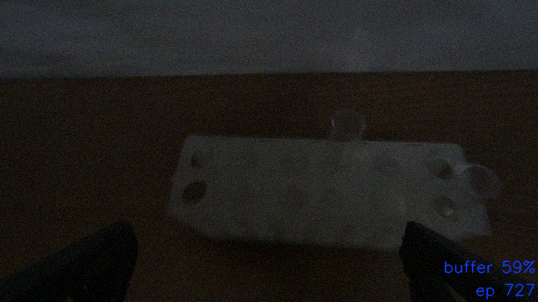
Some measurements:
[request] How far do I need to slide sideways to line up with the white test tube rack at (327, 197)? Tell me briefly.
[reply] Around 3.1cm to the right.
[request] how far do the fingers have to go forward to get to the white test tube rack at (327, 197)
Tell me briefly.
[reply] 5.9cm ahead.
